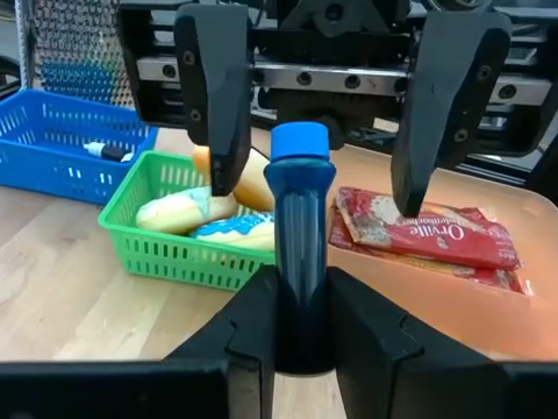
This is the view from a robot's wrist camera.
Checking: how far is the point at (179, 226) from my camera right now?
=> 270 millimetres.
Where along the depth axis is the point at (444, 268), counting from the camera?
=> 338 millimetres.
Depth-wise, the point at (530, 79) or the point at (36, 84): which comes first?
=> The point at (530, 79).
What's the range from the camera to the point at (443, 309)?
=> 291 millimetres.
